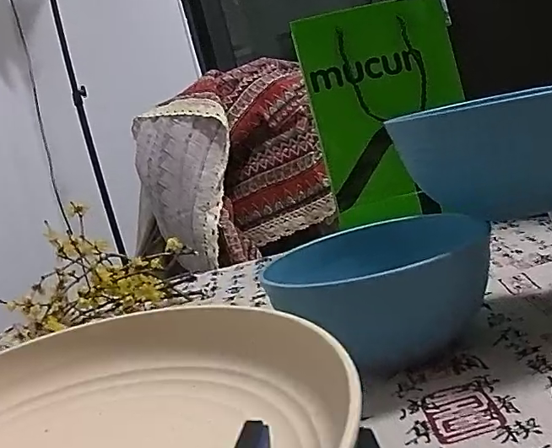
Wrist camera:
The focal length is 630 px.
camera depth of the surface at (128, 405) = 20.8 centimetres
the surface at (134, 97) depth = 205.8 centimetres
the surface at (161, 413)–the surface at (285, 136) distance = 111.6 centimetres
camera range to the surface at (324, 201) = 127.2 centimetres
farther from lens, the surface at (285, 136) or the surface at (321, 249) = The surface at (285, 136)
